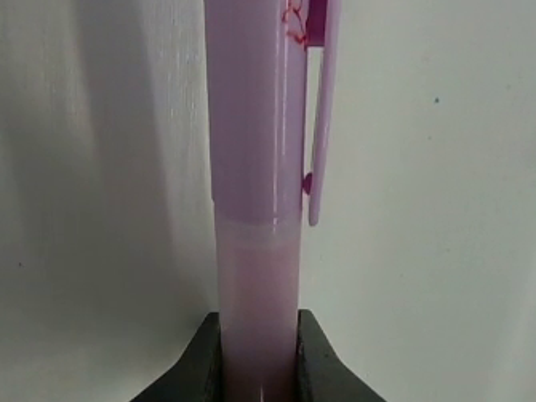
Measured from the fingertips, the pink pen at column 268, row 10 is 0.09 m away.
